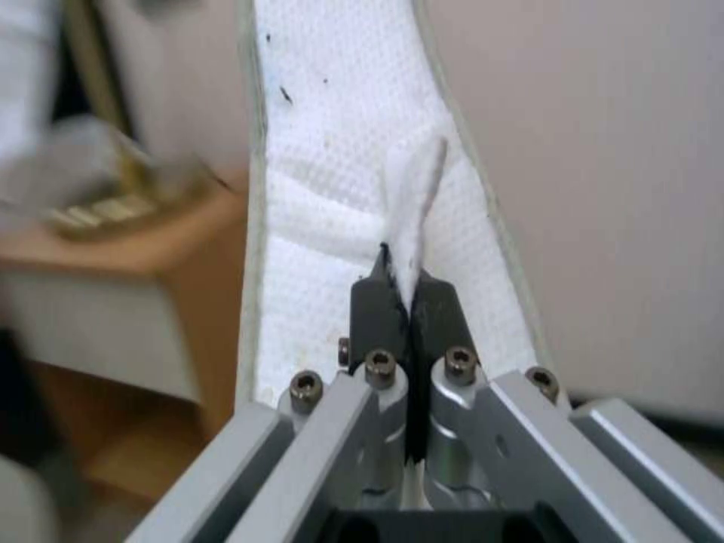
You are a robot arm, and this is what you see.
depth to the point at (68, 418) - 68 centimeters
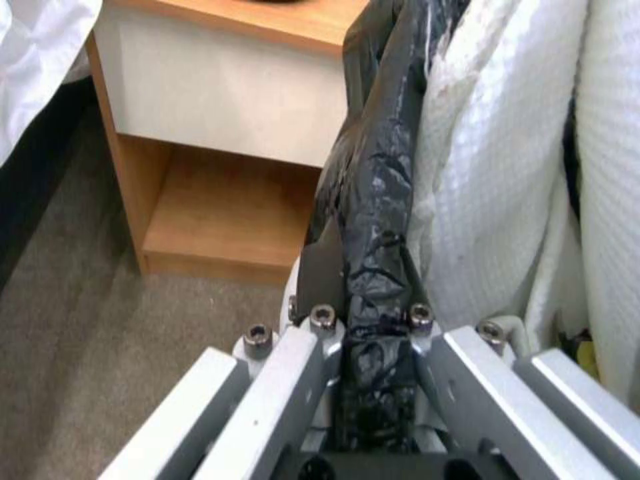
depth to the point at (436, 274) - 12 centimeters
